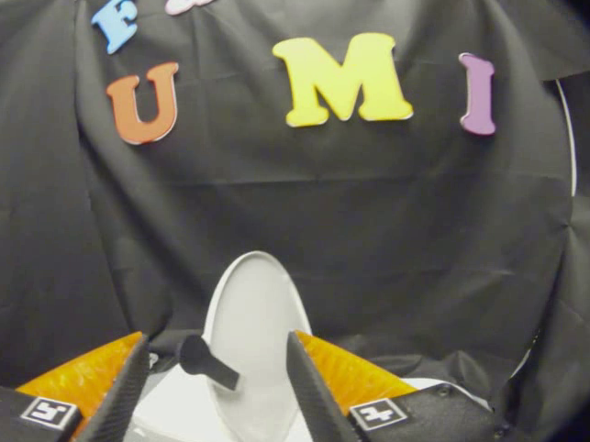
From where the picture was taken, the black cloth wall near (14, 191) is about 63.5 centimetres away.
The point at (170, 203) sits 104.1 centimetres from the camera.
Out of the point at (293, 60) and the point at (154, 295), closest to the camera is the point at (293, 60).
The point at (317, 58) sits 77.9 centimetres from the camera.
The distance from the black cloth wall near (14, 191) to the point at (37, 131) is 25.8 centimetres.
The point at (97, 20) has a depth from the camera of 71.5 centimetres.
